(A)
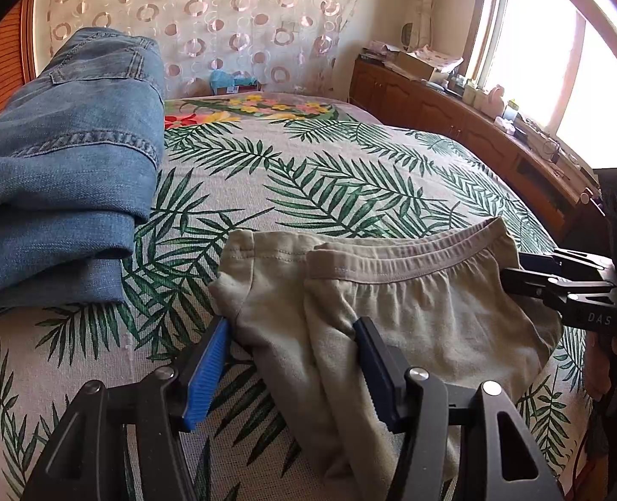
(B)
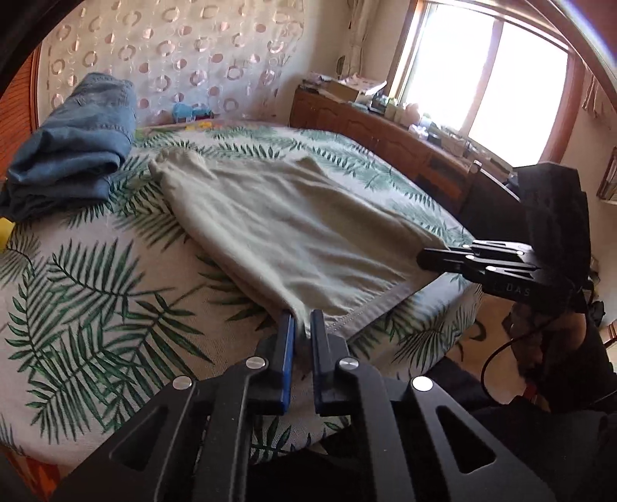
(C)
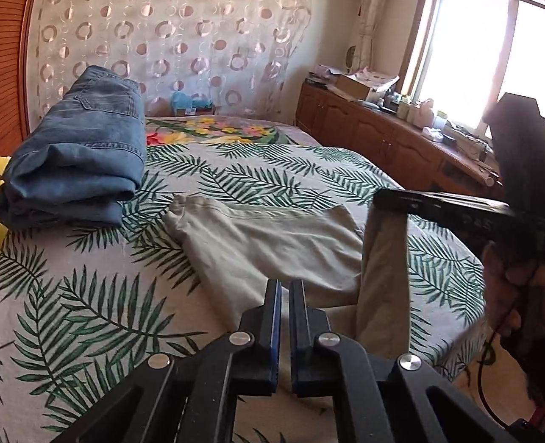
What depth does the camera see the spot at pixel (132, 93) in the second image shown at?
The depth is 0.231m.
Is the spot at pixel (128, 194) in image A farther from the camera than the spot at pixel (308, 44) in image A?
nope
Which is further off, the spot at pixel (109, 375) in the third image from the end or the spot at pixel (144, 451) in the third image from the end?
Farther: the spot at pixel (109, 375) in the third image from the end
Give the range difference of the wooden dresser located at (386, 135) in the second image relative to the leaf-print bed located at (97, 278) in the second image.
Just about 1.234m.
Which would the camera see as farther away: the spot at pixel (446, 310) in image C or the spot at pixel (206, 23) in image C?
The spot at pixel (206, 23) in image C is more distant.
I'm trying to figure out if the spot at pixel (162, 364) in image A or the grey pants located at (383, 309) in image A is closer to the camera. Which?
The spot at pixel (162, 364) in image A, I think.
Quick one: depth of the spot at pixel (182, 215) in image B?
That's 0.189m.
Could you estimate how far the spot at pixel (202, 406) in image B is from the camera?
Approximately 0.063m.
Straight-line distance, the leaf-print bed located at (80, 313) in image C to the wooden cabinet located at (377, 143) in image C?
approx 1.753m
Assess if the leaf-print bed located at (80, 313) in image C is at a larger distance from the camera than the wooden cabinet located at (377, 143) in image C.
nope
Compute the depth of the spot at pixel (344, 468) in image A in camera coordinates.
0.078m or so.
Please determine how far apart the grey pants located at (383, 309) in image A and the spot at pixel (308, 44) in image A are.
Somewhere around 2.058m.
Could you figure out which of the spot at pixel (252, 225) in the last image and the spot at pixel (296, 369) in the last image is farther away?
The spot at pixel (252, 225) in the last image sits farther back.
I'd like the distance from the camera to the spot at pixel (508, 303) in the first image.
Approximately 0.145m.
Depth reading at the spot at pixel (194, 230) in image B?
Roughly 0.179m.
